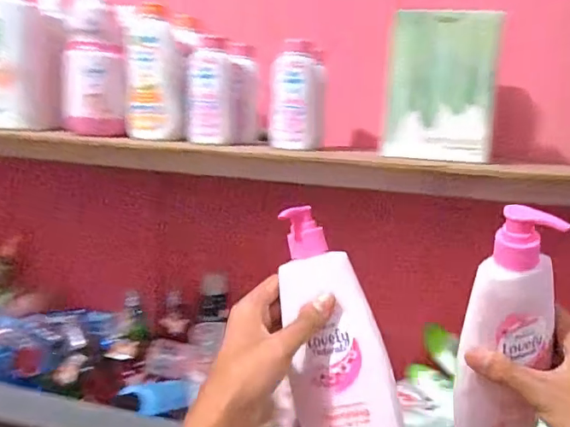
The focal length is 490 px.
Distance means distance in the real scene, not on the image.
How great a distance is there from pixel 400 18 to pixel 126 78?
319mm

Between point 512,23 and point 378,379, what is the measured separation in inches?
24.83

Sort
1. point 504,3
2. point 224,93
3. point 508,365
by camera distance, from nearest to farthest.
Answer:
point 508,365, point 224,93, point 504,3

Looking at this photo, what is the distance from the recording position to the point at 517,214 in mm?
333

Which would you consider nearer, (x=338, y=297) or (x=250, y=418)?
(x=250, y=418)

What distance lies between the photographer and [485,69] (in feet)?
1.598

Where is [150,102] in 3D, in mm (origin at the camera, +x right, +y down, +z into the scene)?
(-158, -131, 588)

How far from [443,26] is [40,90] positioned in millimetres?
523

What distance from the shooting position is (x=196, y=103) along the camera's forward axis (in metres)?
0.579

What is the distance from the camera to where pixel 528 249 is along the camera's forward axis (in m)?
0.334

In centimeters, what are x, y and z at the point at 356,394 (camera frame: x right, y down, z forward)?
(5.7, 14.3, 38.3)

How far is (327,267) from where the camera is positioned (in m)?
0.401

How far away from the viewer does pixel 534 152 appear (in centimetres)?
64.2

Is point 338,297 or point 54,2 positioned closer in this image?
point 338,297

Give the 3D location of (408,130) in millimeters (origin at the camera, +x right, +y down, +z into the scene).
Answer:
(132, -89, 514)

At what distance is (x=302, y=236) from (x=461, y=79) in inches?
9.71

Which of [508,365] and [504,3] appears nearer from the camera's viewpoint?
[508,365]

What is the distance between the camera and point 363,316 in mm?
390

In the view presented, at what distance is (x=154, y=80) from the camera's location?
58.0 cm

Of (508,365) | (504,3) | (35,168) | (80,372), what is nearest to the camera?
(508,365)

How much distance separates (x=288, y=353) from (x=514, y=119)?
48.2 centimetres

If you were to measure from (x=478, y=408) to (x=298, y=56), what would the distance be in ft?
1.287

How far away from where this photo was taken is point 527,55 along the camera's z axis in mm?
747
